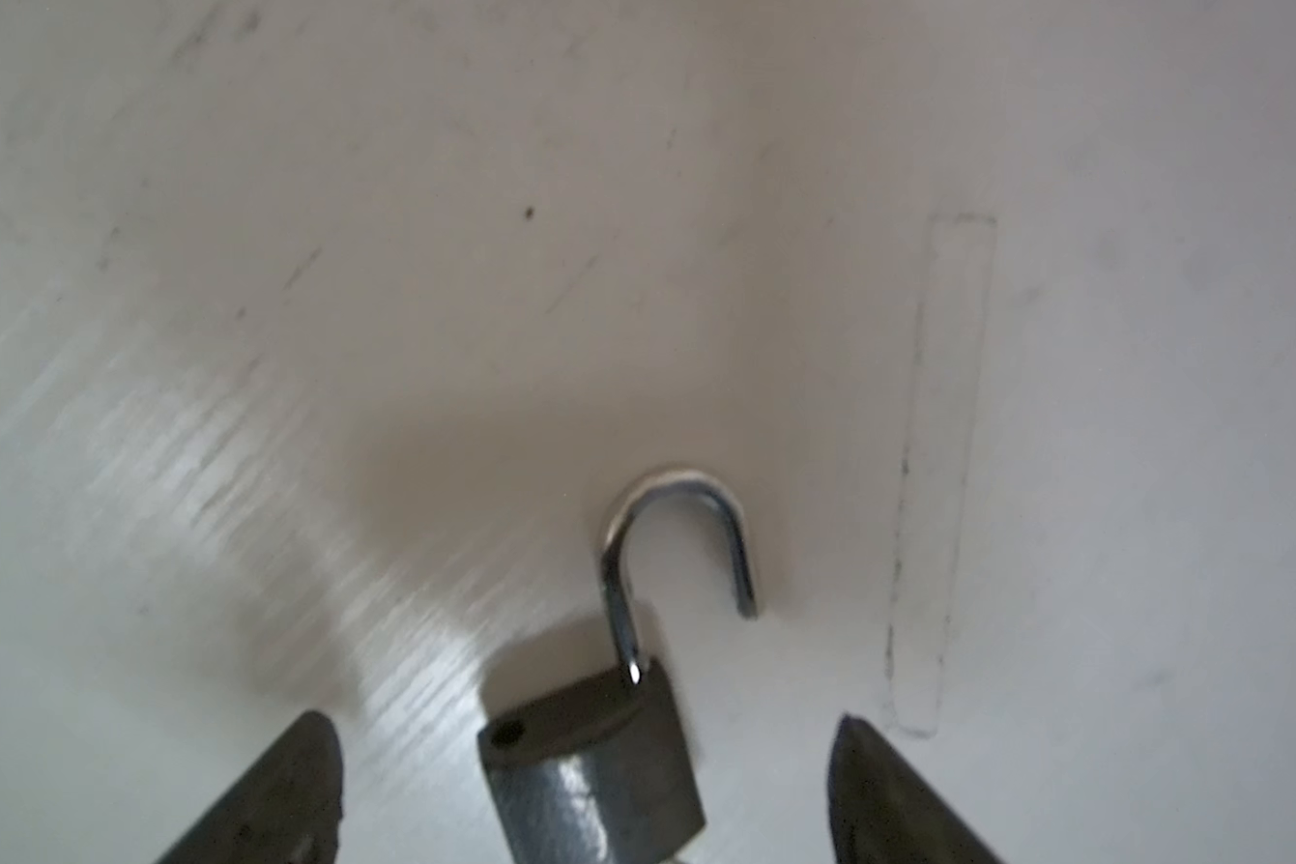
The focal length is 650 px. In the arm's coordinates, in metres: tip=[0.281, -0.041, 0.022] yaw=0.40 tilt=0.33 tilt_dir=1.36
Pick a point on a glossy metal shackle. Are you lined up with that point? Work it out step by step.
Glossy metal shackle: at (616, 605)
Spot straight below the gripper: (575, 742)
Error right in the image ≈ 0.009 m
Error up in the image ≈ 0.016 m
Image right, in the arm's axes = (cos(yaw), sin(yaw)) = (cos(0.40), sin(0.40)) = (0.921, 0.389)
Image up, in the arm's axes = (-sin(yaw), cos(yaw)) = (-0.389, 0.921)
Move = error right × image right + error up × image up = 0.009 × (0.921, 0.389) + 0.016 × (-0.389, 0.921) = (0.002, 0.018) m
Target = tip + move = (0.281, -0.041) + (0.002, 0.018) = (0.283, -0.023) m
Length of the move = √(0.002² + 0.018²) = 0.018 m
Lined up (within 0.02 m)? 0.018 < 0.02, so yes
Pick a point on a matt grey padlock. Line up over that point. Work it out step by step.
Matt grey padlock: at (590, 801)
Spot straight below the gripper: (575, 742)
Error right in the image ≈ 0.002 m
Error up in the image ≈ -0.010 m
Image right, in the arm's axes = (cos(yaw), sin(yaw)) = (cos(0.40), sin(0.40)) = (0.921, 0.389)
Image up, in the arm's axes = (-sin(yaw), cos(yaw)) = (-0.389, 0.921)
Move = error right × image right + error up × image up = 0.002 × (0.921, 0.389) + (-0.010) × (-0.389, 0.921) = (0.006, -0.008) m
Target = tip + move = (0.281, -0.041) + (0.006, -0.008) = (0.287, -0.049) m
Length of the move = √(0.006² + (-0.008)²) = 0.010 m
Lined up already (within 0.02 m)? 0.010 < 0.02, so yes
